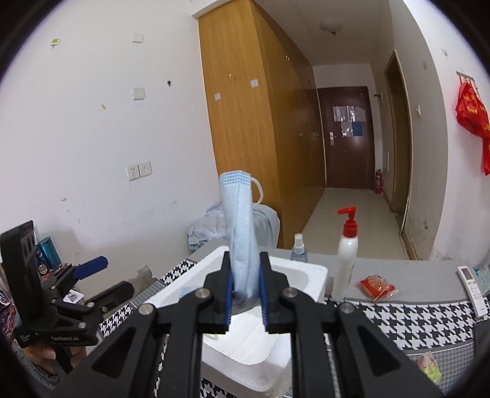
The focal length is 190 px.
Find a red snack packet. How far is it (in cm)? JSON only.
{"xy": [373, 286], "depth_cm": 30.7}
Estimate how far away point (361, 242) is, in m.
1.681
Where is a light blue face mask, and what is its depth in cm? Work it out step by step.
Position in the image: (235, 188)
Edge pixels: (228, 241), (256, 238)
Size in the image = sqrt((256 - 228)^2 + (241 - 238)^2) = 28 px
Actual size ≈ 1.6 cm
Distance = focal length * actual size / size in the image = 190 * 1.6 / 28 = 10.9 cm
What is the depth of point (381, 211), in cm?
220.9
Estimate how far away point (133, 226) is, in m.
1.038
